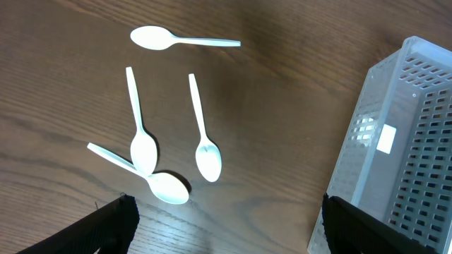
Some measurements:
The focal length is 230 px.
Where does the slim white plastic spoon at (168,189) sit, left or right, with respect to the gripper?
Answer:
Pretty sure it's left.
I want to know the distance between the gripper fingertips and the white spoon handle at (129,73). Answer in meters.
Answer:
0.321 m, roughly.
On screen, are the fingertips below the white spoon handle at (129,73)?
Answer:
Yes.
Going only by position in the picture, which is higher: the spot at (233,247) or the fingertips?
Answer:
The fingertips are higher in the picture.
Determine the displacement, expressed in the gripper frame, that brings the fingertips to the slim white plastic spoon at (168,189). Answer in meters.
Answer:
Go 0.088 m to the left, 0.159 m down and 0.191 m forward.
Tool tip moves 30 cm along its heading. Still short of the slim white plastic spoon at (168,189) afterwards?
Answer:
No
